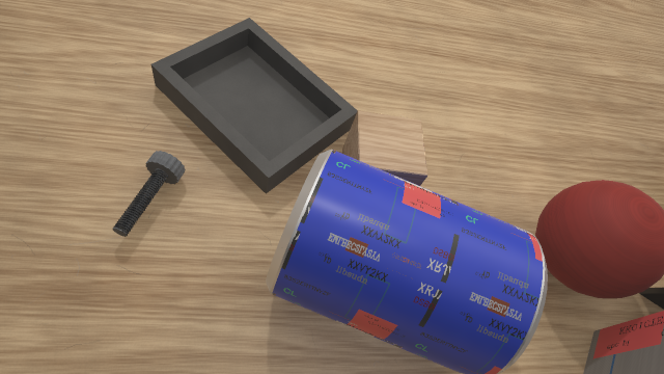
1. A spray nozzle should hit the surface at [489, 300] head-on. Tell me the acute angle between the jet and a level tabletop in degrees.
61°
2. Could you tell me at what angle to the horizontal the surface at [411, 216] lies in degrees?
3°
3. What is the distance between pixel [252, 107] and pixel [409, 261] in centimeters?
15.8 centimeters
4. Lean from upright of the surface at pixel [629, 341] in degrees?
0°
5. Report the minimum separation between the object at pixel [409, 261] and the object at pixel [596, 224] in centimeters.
3.0 centimeters
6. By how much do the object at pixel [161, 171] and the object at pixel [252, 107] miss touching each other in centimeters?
2.7 centimeters
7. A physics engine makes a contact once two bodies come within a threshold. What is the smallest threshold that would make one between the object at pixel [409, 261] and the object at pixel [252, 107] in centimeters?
2.0 centimeters
